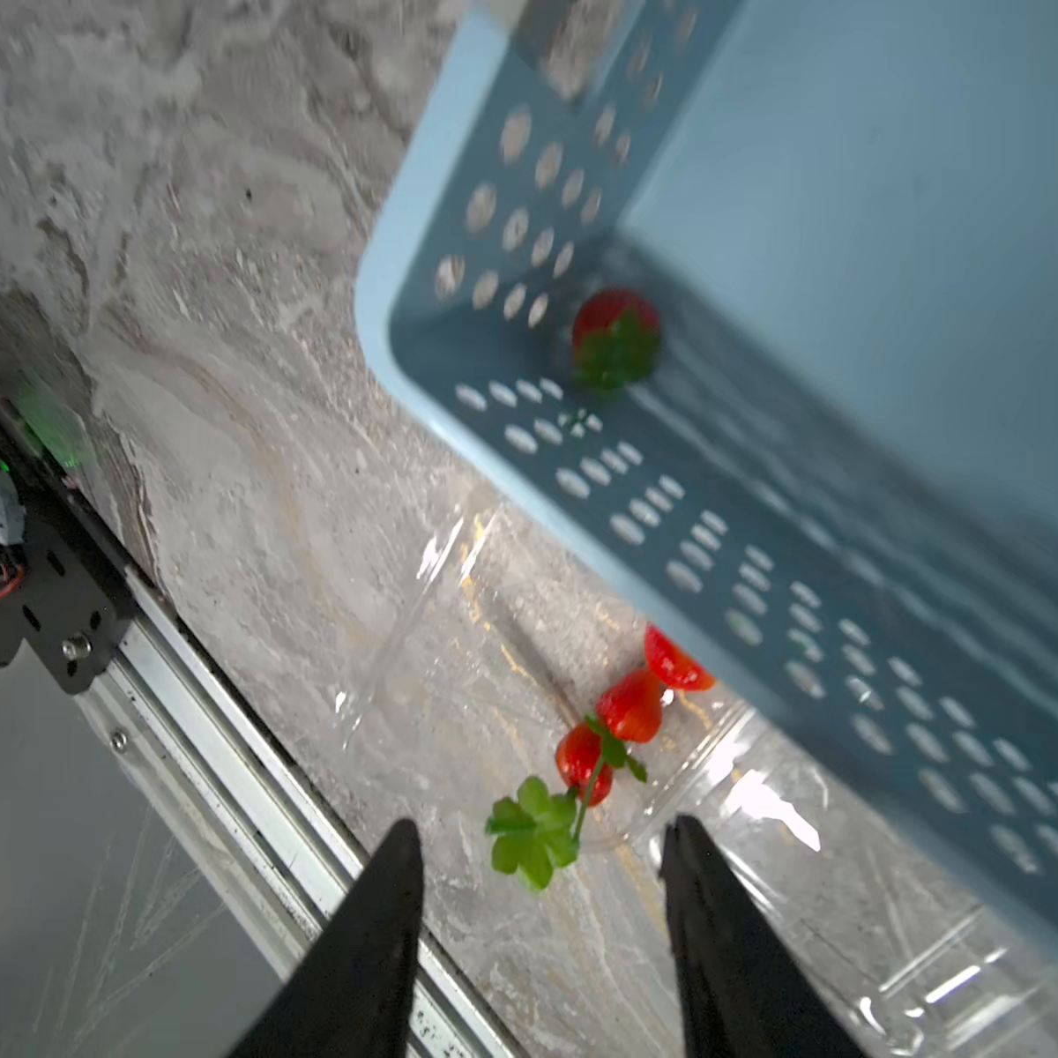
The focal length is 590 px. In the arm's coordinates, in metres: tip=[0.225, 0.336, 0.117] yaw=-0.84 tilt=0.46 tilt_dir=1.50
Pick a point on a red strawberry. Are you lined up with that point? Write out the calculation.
Red strawberry: pixel (618, 332)
Going straight down, the gripper lands at: (658, 650)
Gap right in the picture ≈ -0.013 m
Gap up in the picture ≈ 0.089 m
Picture right, in the arm's axes = (cos(yaw), sin(yaw)) = (cos(-0.84), sin(-0.84)) = (0.667, -0.745)
Picture up, in the arm's axes = (-sin(yaw), cos(yaw)) = (0.745, 0.667)
Move = gap right · picture right + gap up · picture up = -0.013 · (0.667, -0.745) + 0.089 · (0.745, 0.667) = (0.058, 0.069) m
Target = tip + move = (0.225, 0.336) + (0.058, 0.069) = (0.283, 0.405) m
Distance to move = √(0.058² + 0.069²) = 0.090 m
Lined up (within 0.02 m)? 0.090 ≥ 0.02, so no
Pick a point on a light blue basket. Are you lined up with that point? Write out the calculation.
Light blue basket: pixel (1001, 479)
Going straight down, the gripper lands at: (658, 650)
Gap right in the picture ≈ 0.089 m
Gap up in the picture ≈ 0.053 m
Picture right, in the arm's axes = (cos(yaw), sin(yaw)) = (cos(-0.84), sin(-0.84)) = (0.667, -0.745)
Picture up, in the arm's axes = (-sin(yaw), cos(yaw)) = (0.745, 0.667)
Move = gap right · picture right + gap up · picture up = 0.089 · (0.667, -0.745) + 0.053 · (0.745, 0.667) = (0.099, -0.031) m
Target = tip + move = (0.225, 0.336) + (0.099, -0.031) = (0.324, 0.305) m
Distance to move = √(0.099² + (-0.031)²) = 0.104 m
Lined up (within 0.02 m)? 0.104 ≥ 0.02, so no
